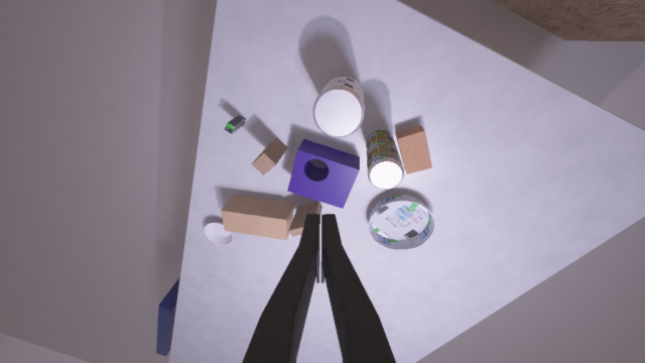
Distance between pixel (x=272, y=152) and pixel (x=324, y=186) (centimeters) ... 11.6
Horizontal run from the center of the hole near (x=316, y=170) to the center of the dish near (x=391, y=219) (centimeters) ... 22.9
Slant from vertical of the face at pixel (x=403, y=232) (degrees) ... 90
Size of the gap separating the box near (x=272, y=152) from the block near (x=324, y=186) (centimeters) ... 2.8
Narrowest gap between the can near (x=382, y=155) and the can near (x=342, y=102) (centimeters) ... 4.7
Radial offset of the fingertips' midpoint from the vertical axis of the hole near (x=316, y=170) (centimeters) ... 12.0
